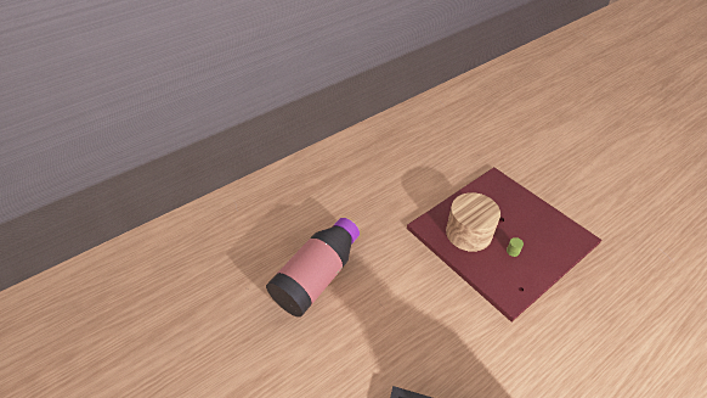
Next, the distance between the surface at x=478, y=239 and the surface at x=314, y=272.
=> 7.3 inches
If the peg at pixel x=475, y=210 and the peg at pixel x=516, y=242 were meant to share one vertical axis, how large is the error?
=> 2.1 inches
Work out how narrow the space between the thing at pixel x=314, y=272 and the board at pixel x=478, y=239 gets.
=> 2.5 inches
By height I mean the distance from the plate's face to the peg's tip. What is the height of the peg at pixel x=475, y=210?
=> 1.6 inches
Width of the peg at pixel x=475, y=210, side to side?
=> 2.1 inches
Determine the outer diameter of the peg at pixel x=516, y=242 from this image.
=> 0.6 inches
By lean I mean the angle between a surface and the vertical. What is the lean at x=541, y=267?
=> 90 deg
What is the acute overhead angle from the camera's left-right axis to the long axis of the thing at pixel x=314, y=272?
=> 55 deg
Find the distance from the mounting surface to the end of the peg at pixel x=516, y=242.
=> 0.6 inches
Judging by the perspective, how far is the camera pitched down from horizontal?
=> 48 deg
